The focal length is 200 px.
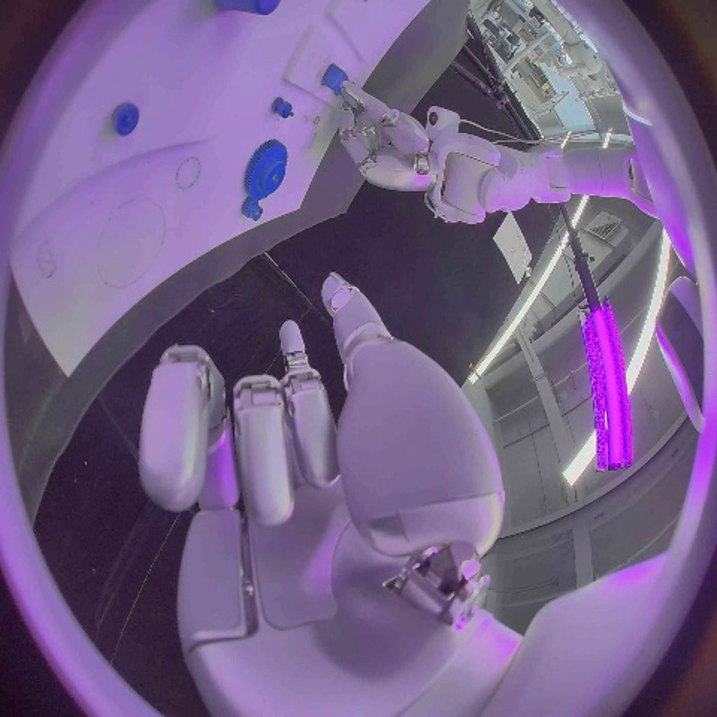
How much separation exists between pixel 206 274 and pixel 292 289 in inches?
26.16

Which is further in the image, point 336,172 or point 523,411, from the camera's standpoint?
point 523,411

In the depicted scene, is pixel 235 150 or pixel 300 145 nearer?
pixel 235 150

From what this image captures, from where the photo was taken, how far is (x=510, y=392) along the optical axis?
245.5 centimetres

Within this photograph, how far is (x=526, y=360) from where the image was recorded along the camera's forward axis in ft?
7.046

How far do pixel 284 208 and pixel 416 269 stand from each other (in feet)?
2.668

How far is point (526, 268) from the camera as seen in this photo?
0.962 m

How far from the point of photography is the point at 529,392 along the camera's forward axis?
7.332ft

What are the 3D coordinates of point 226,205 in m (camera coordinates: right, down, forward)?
(-0.139, -0.135, 0.173)

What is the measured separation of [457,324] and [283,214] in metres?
1.043

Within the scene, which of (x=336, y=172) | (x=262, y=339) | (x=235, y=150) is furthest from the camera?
(x=262, y=339)

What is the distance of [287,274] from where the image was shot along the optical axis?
90.5 centimetres

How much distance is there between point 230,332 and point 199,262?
0.519 metres

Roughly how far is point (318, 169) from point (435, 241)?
2.689 feet

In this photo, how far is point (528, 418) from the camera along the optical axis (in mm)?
2207

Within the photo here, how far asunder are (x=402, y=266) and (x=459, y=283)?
341 millimetres

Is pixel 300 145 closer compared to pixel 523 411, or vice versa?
pixel 300 145

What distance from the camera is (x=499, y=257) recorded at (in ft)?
3.130

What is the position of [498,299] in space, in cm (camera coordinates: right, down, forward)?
(89.0, -28.5, 102.2)

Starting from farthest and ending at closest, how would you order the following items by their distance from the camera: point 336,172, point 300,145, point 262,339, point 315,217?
1. point 262,339
2. point 315,217
3. point 336,172
4. point 300,145

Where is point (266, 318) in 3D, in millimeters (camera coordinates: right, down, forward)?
(-347, -126, 770)

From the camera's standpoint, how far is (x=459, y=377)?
115.0 centimetres

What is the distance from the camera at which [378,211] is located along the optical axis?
0.873m
